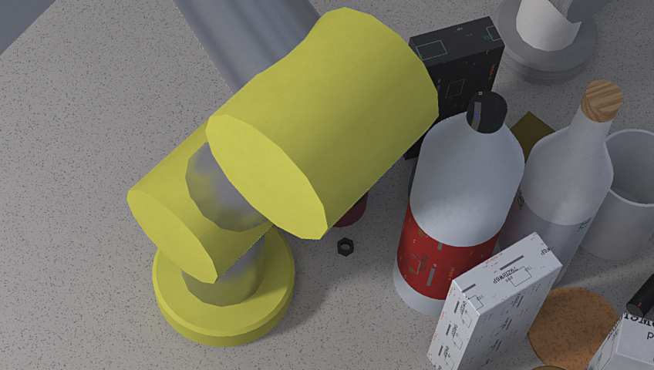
Input: Please report the distance between the lens and the coaster near (571,327). I need it in cm. Digits only.
Output: 113.4
Input: How far from the camera would you say the nut near (345,242) is? I need it in cm. Digits only.
Output: 116.8
Input: please estimate depth for the bottle near (456,201)
I need it in cm. Digits only.
Output: 93.7
Input: distance camera pixel (513,307)
I need it in cm. Digits only.
Output: 99.2
Input: Pixel (192,277) — depth? I need it in cm. Digits only.
Output: 106.2
